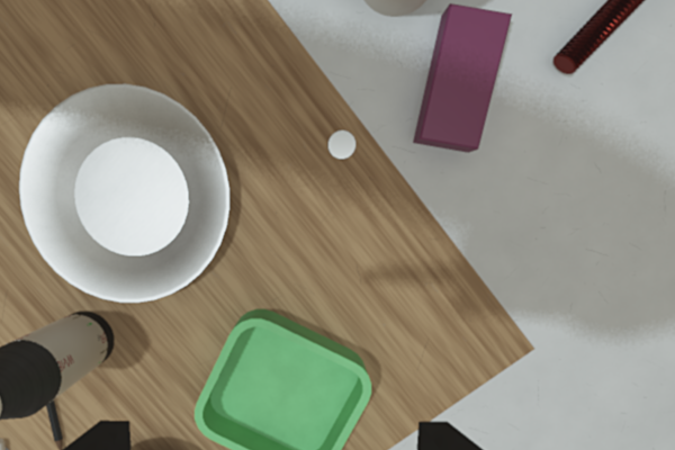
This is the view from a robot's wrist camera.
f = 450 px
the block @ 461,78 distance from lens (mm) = 337
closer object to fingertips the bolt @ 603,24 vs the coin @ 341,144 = coin
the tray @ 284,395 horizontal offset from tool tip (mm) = right: 8
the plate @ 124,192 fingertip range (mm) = 313
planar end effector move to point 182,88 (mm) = left: 76 and up: 154
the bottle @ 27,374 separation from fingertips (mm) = 235
